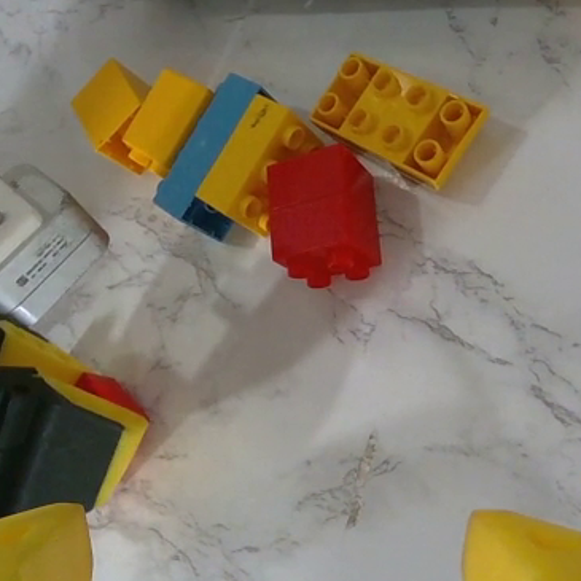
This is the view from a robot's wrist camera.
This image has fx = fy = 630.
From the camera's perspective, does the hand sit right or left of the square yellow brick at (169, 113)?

right

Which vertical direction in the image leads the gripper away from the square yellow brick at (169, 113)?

down

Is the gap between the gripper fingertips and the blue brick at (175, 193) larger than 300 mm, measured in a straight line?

no

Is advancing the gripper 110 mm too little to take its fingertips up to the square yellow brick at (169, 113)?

yes

